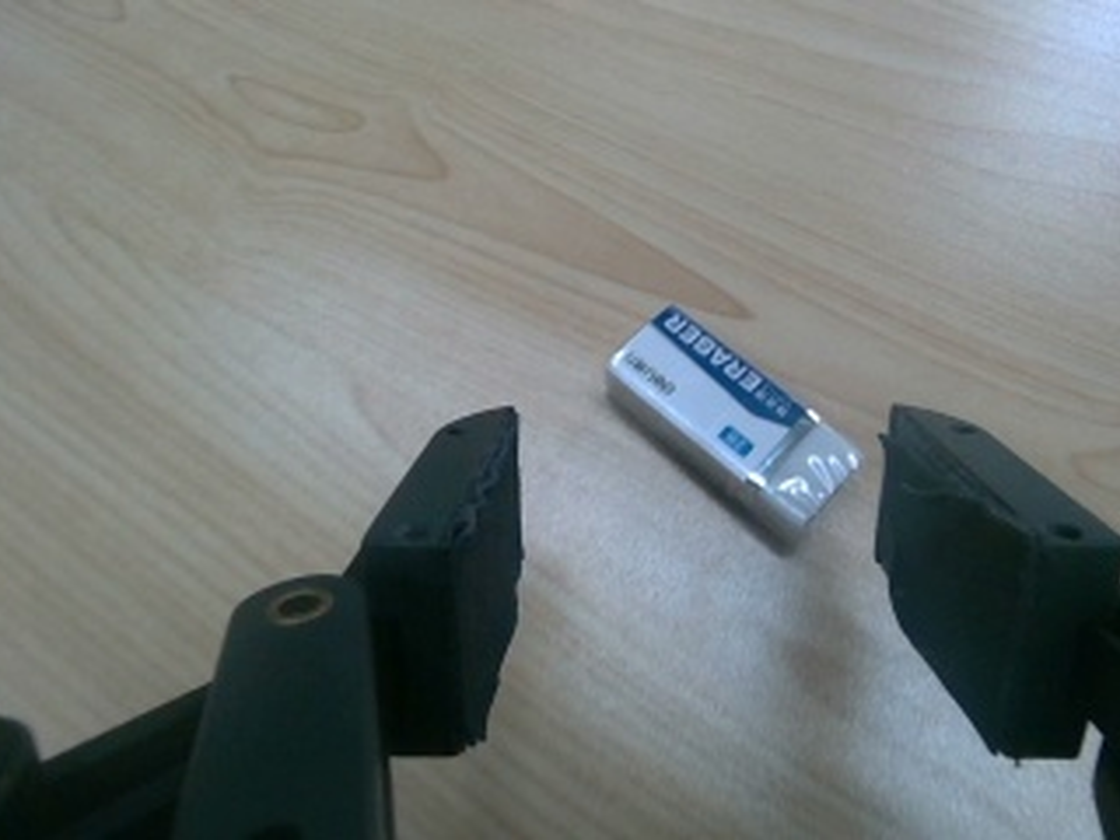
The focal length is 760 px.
Q: How long is the small eraser, measured along its longest visible side? [centimetres] No need to be exact.
A: 4 cm.
Q: For my lab report, what is the width of the small eraser? [centimetres] No need to be exact.
A: It measures about 2 cm.
Q: distance from camera to the small eraser? [centimetres] No need to be exact.
A: The small eraser sits about 13 cm away.
